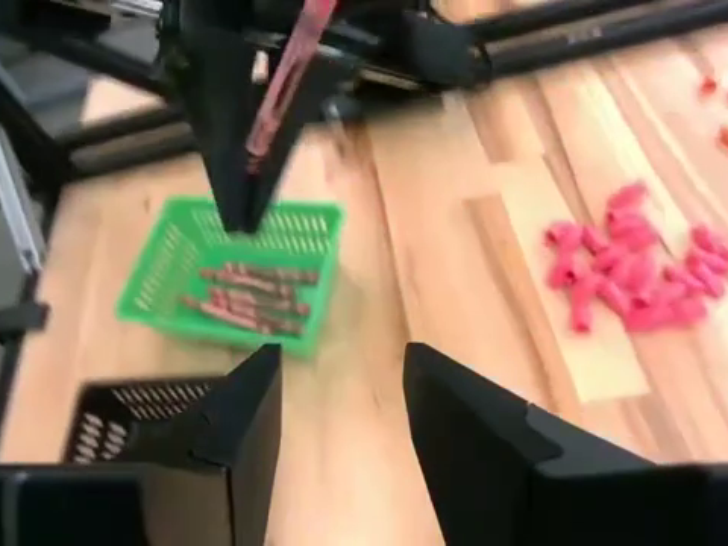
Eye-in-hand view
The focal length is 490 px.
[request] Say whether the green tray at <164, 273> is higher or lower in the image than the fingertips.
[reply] In the image, the green tray at <164, 273> appears higher than the fingertips.
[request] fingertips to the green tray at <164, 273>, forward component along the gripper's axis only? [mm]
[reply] The axial distance from the jaws to the green tray at <164, 273> is 278 millimetres.
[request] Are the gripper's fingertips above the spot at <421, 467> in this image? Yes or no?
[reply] Yes.
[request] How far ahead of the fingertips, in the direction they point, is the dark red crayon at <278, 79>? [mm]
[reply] The forward distance from the fingertips along the gripper's pointing direction to the dark red crayon at <278, 79> is 107 millimetres.
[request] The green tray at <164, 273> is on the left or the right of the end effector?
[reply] Relative to my fingers, the green tray at <164, 273> is on my left.
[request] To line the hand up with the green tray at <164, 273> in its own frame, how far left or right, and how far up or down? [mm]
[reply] To center the green tray at <164, 273> on the tool axis, the gripper moves 122 millimetres left and 82 millimetres down.
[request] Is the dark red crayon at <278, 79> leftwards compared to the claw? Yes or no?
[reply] Yes.
